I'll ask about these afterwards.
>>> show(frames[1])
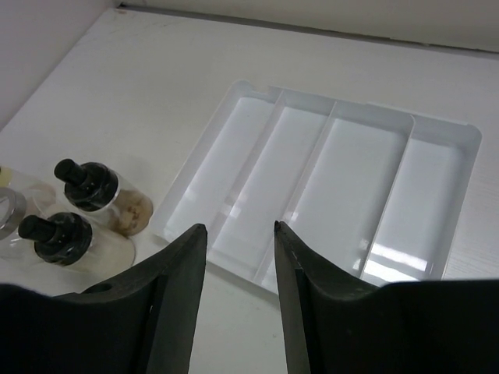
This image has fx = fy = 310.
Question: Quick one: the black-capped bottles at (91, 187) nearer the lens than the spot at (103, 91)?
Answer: yes

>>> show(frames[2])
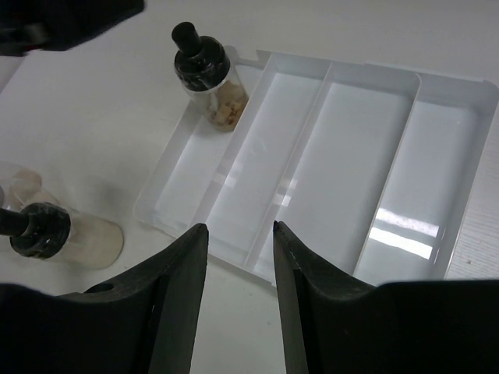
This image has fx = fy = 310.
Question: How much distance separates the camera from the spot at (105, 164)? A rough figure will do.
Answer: 46 cm

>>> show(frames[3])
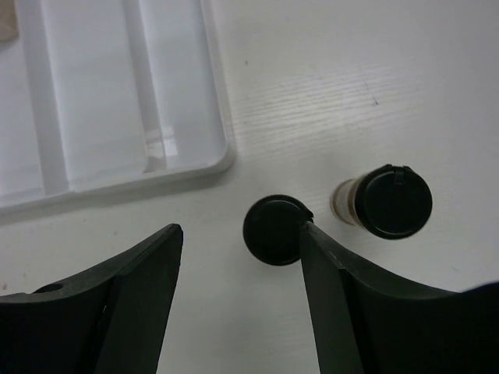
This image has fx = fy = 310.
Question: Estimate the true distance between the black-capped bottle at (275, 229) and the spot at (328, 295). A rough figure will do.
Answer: 8 cm

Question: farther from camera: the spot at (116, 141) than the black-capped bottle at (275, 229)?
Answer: yes

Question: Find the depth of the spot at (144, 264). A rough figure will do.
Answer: 10 cm

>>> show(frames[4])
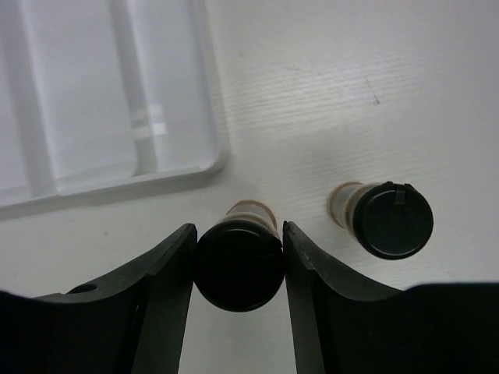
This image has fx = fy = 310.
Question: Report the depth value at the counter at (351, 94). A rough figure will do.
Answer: 26 cm

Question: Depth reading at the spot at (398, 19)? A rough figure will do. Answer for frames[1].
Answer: 46 cm

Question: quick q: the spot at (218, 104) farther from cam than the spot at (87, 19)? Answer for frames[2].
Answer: yes

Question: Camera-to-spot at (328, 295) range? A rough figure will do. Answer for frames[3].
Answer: 9 cm

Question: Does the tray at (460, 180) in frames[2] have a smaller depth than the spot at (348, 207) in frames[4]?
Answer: no

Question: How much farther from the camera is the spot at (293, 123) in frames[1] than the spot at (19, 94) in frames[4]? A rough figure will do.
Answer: 16 cm

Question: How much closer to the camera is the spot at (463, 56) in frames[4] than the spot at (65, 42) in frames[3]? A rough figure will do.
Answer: 5 cm

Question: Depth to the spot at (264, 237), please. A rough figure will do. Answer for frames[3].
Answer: 17 cm

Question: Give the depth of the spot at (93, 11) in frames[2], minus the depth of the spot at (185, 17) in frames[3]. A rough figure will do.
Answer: -12 cm

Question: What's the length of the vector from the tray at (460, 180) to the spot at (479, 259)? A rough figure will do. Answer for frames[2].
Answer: 8 cm

